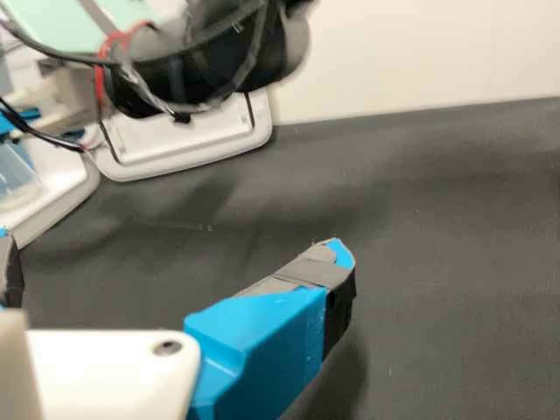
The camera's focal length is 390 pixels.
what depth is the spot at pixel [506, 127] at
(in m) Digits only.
0.498
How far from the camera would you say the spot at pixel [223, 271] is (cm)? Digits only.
33.2
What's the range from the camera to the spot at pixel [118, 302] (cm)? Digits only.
32.1
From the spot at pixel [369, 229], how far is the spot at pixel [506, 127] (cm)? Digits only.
28.0
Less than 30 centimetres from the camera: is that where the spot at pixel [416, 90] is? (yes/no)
no
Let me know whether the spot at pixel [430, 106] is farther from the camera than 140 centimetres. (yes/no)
no
